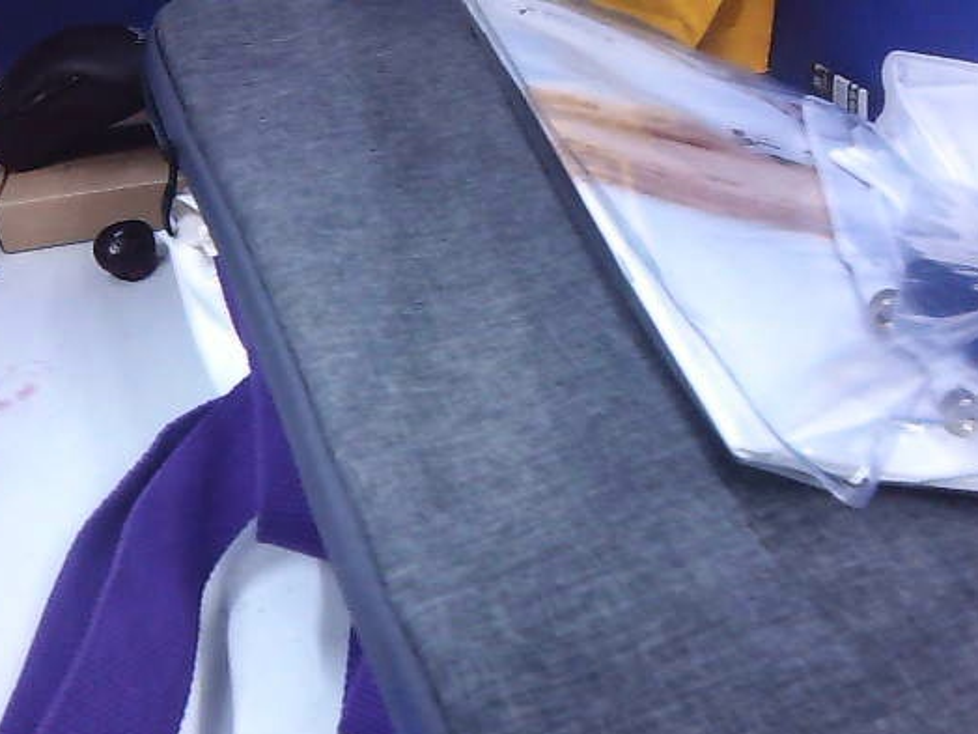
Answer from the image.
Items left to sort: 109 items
would the small black ball near (x=125, y=249) be more than 0.51 inches across
(yes/no) yes
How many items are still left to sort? There are 109 items left to sort.
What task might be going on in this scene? It may be picking up or sorting assorted items, though no action is clearly visible.
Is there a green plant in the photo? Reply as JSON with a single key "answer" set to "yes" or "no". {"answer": "no"}
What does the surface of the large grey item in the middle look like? It has a mottled, woven fabric look in shades of grey.
